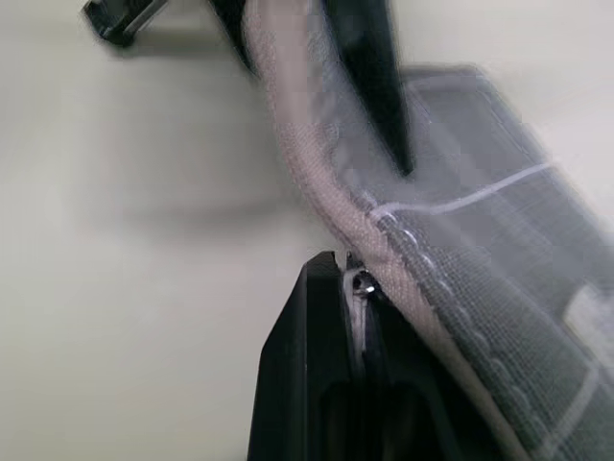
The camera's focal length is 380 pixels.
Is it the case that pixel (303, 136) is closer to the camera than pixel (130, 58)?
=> yes
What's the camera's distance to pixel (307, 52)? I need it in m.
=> 0.071 m or so.
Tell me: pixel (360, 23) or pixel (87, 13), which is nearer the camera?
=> It looks like pixel (360, 23) is nearer.
